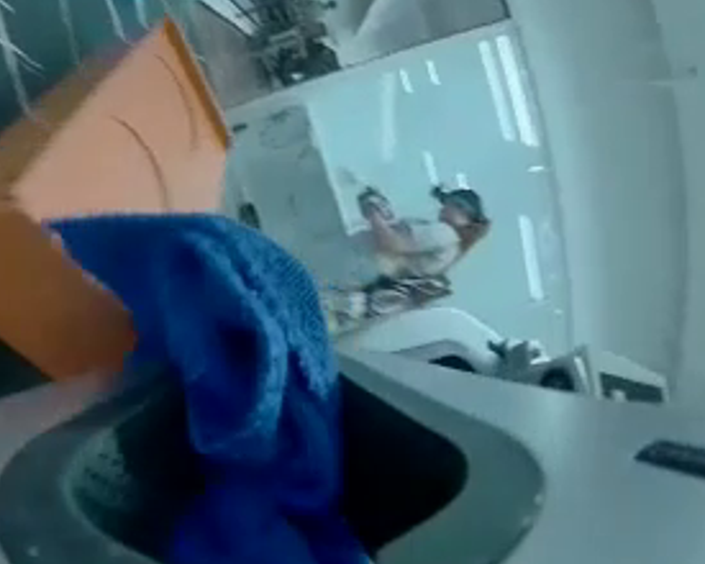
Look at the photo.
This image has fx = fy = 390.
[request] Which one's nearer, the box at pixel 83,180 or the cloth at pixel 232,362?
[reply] the cloth
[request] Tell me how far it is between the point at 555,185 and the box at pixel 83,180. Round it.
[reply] 131 inches
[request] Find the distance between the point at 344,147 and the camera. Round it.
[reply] 109 inches
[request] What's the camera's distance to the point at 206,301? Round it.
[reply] 3 inches
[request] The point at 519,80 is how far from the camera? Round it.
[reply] 103 inches
